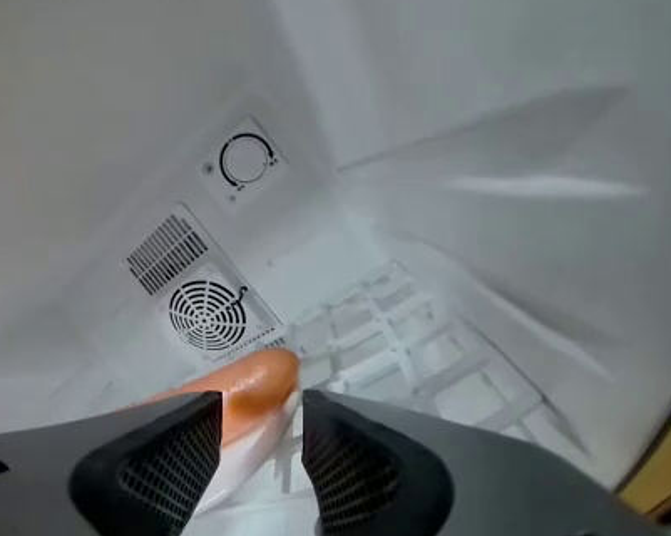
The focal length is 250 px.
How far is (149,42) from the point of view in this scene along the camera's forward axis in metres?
0.124

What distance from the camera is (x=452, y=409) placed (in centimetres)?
9.3

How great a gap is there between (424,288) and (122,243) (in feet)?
0.877

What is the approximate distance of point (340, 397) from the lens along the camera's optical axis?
3.93 inches

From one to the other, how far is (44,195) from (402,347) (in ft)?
1.039

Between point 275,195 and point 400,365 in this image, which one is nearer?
point 400,365

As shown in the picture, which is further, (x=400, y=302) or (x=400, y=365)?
(x=400, y=302)

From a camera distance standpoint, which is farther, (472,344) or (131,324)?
(131,324)

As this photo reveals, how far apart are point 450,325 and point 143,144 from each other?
10.05 inches

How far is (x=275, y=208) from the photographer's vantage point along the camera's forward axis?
20.5cm

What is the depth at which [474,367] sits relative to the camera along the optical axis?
10.3 centimetres

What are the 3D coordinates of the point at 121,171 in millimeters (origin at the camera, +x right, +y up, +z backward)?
(-182, 89, -161)

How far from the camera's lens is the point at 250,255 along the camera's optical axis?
215 mm

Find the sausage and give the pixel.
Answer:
(246, 382)

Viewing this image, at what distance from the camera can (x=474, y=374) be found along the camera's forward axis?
10.0 centimetres

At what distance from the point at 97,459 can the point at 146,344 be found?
0.255 m

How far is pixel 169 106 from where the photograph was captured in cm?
15.3

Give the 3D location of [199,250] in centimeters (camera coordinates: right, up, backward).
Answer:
(-12.3, 1.7, -20.7)
